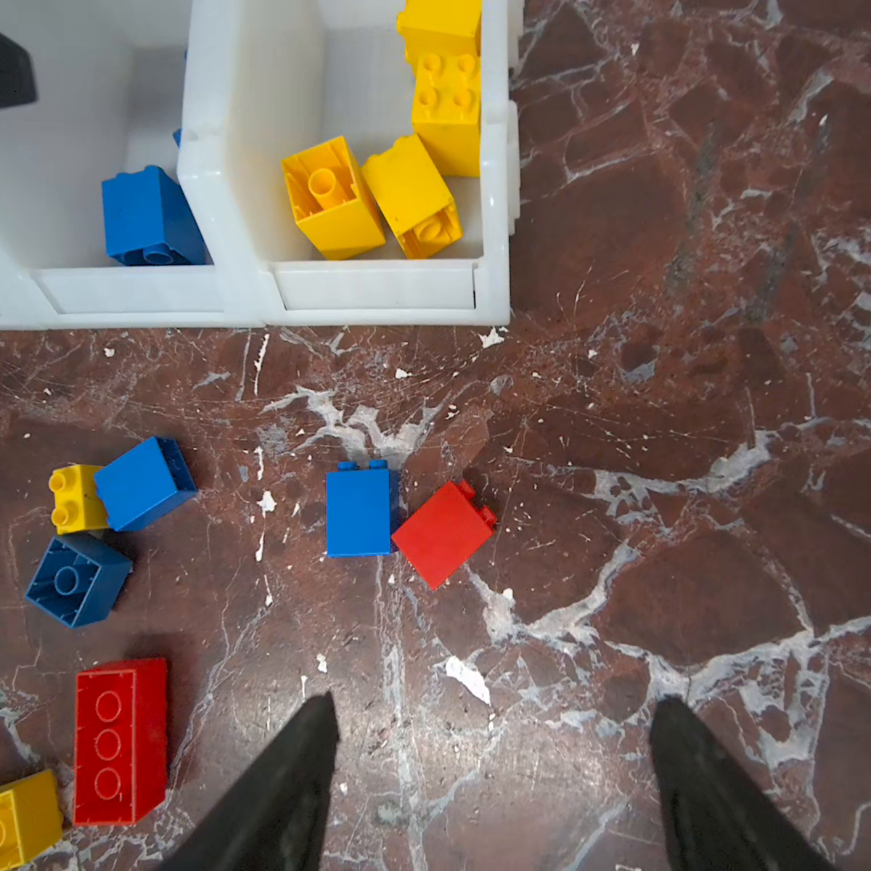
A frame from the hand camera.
Input: If a detector's box slid from the blue lego at column 144, row 482 onto the yellow brick at column 415, row 201 by mistake, did it slide left or right? Return JSON.
Output: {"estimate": "right"}
Input: To come at the blue lego at column 144, row 482 from its side facing away from the gripper, should you approach it from its left or right, in the camera's view? Return JSON.
Output: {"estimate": "left"}
Input: If the yellow brick at column 415, row 201 were stacked directly on top of the blue brick at column 77, row 585, which way would the yellow brick at column 415, row 201 have to shift sideways in the image: left or right? Return JSON.
Output: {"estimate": "left"}
